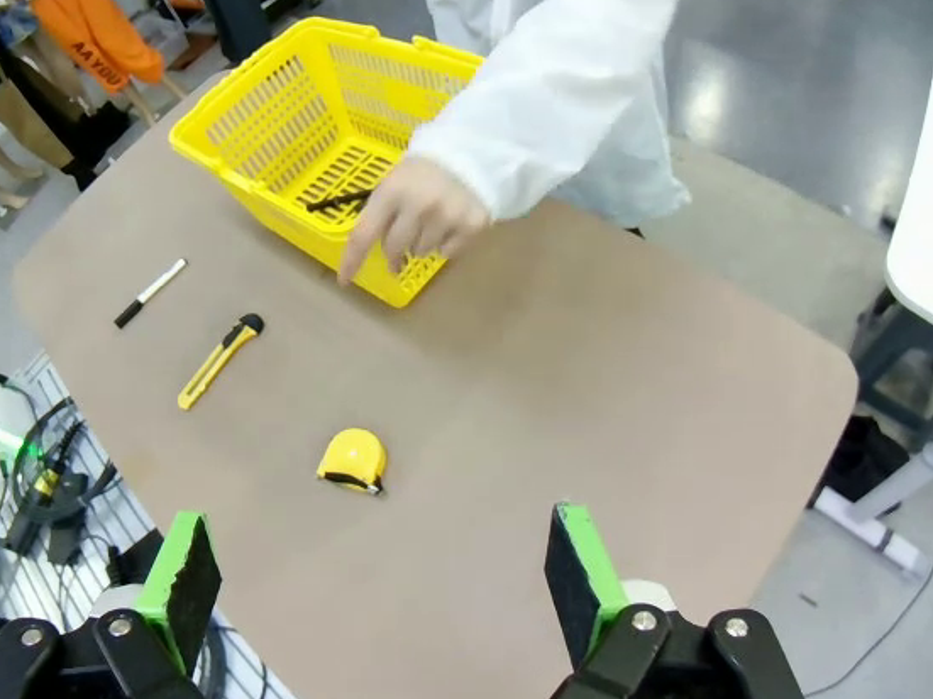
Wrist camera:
- What would you say the width of the small rounded yellow tape measure at pixel (x=354, y=457) is, in inches?
- The real-world width of the small rounded yellow tape measure at pixel (x=354, y=457) is close to 2.4 inches.
- In three-dimensional space, how far apart are the yellow basket at pixel (x=310, y=122) and the small rounded yellow tape measure at pixel (x=354, y=457), in inches?
- The Euclidean distance from the yellow basket at pixel (x=310, y=122) to the small rounded yellow tape measure at pixel (x=354, y=457) measures 18.7 inches.
- What's nearer the camera in this picture, the yellow basket at pixel (x=310, y=122) or the small rounded yellow tape measure at pixel (x=354, y=457)?
- From the camera's viewpoint, the closer of the yellow basket at pixel (x=310, y=122) and the small rounded yellow tape measure at pixel (x=354, y=457) is the small rounded yellow tape measure.
